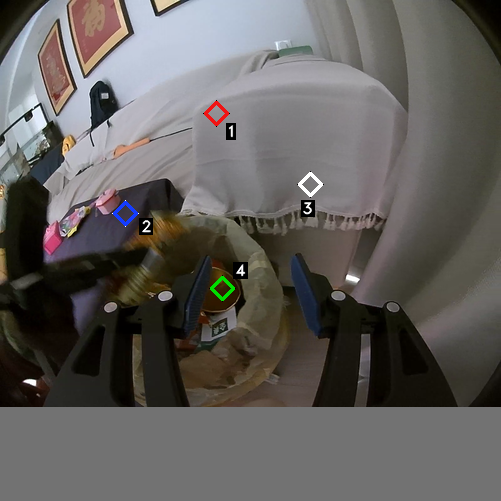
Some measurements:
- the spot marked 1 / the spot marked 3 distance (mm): 169
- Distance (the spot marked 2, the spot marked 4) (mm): 272
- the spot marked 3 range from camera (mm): 278
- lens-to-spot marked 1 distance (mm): 235
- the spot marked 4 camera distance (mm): 255
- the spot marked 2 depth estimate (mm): 356
